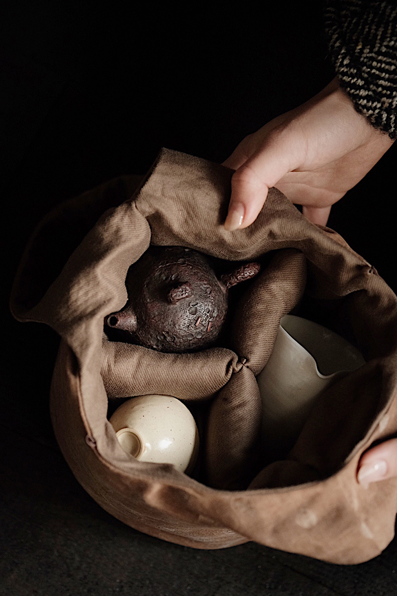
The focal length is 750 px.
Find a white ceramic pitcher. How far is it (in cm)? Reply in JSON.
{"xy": [299, 377], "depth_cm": 52.7}
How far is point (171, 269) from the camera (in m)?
0.532
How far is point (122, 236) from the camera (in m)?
0.509
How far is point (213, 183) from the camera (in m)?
0.518
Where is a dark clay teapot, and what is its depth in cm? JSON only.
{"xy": [175, 300], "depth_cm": 51.4}
